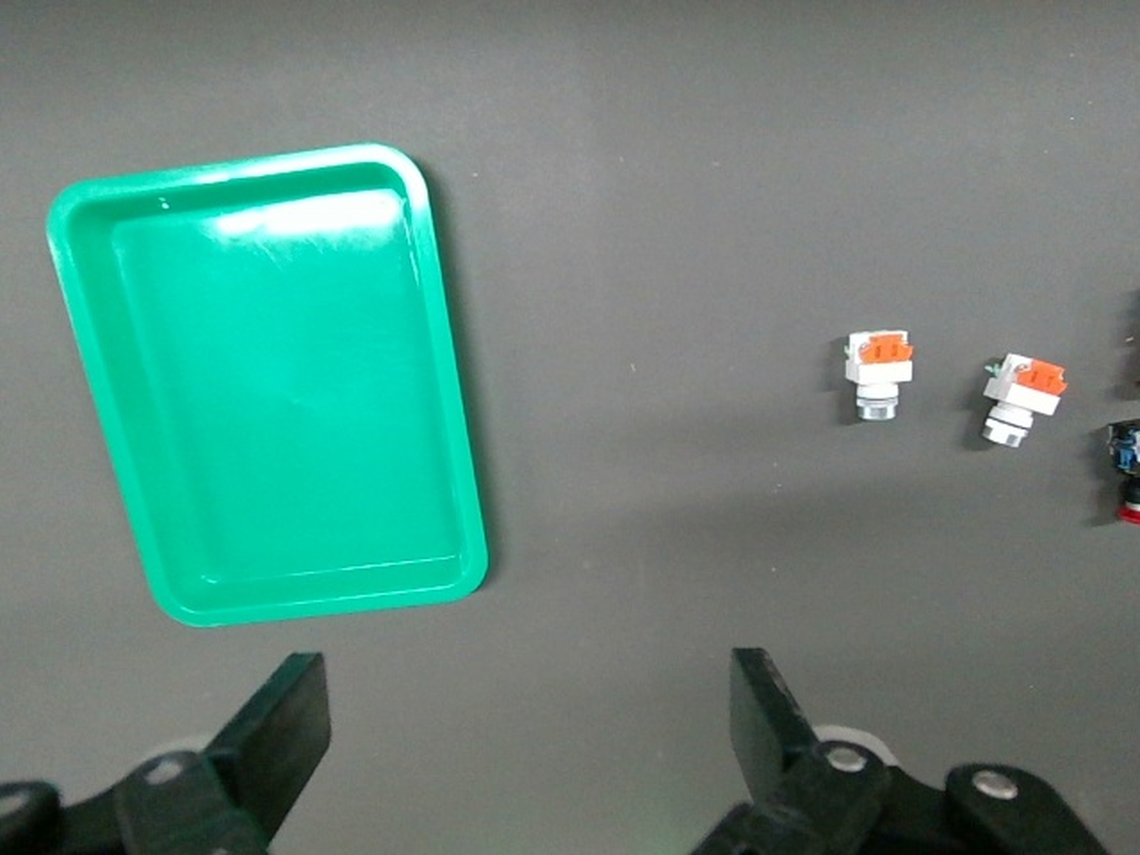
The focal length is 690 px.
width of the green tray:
263 millimetres
